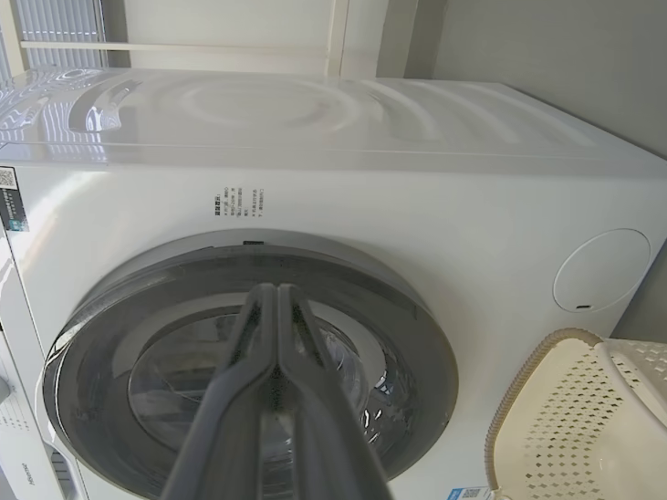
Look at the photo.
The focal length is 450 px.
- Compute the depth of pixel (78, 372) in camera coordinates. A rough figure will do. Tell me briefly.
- That's 42cm.
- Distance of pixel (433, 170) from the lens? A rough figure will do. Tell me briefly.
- It's 41cm away.
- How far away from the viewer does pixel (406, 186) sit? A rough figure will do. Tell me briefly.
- Looks like 41cm.
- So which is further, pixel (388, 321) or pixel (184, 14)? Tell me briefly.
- That's pixel (184, 14).
